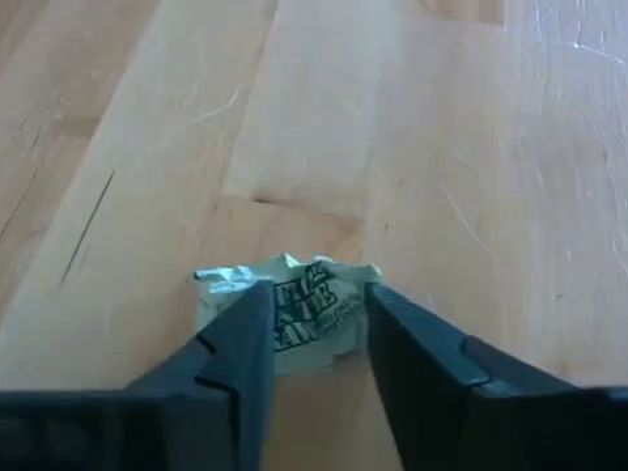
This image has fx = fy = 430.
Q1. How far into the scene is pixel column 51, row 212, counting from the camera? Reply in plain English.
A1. Relative to the camera, pixel column 51, row 212 sits at a depth of 0.113 m.

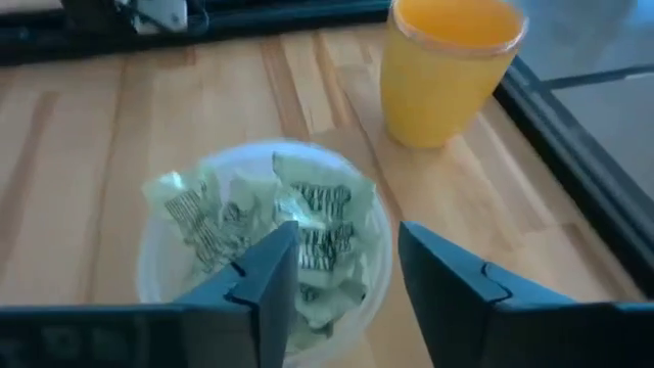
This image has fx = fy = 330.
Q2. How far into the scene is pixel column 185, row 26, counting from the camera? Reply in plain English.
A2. Relative to the camera, pixel column 185, row 26 sits at a depth of 0.340 m.

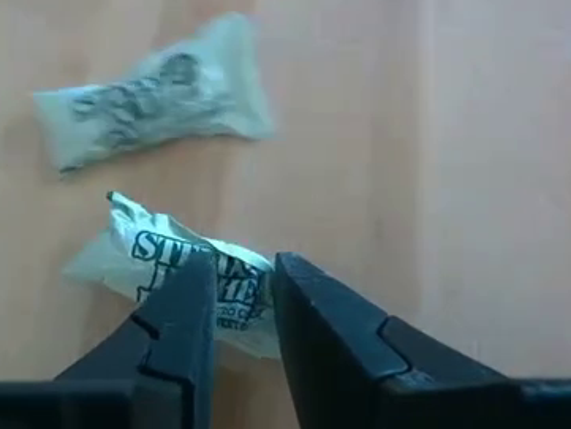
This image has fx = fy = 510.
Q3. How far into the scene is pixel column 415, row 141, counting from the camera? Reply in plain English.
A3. Relative to the camera, pixel column 415, row 141 sits at a depth of 0.123 m.

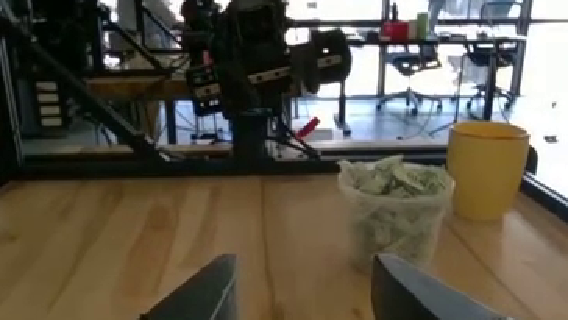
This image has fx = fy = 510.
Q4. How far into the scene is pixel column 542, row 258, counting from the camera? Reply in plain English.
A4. Relative to the camera, pixel column 542, row 258 sits at a depth of 0.508 m.

